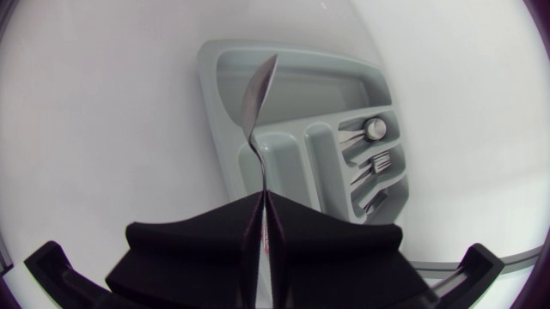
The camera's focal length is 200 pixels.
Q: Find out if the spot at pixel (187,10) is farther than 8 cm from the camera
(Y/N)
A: Y
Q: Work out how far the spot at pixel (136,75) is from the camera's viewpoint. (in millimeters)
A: 135 mm
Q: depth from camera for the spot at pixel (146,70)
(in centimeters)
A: 14.1 cm
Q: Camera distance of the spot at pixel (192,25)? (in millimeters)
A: 172 mm
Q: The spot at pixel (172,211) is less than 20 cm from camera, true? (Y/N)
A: Y
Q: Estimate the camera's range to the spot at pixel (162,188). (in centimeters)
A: 13.8 cm
